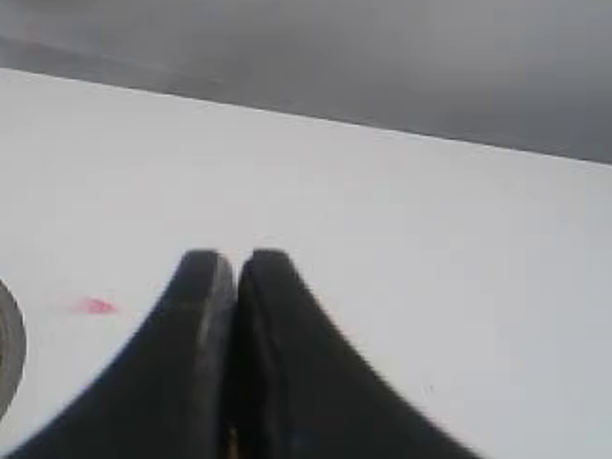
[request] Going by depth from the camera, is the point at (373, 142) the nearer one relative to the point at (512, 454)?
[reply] Nope
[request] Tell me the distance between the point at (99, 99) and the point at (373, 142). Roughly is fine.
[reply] 21 cm
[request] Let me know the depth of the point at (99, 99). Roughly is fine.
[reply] 71 cm
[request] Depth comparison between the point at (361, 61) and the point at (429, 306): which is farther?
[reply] The point at (361, 61)
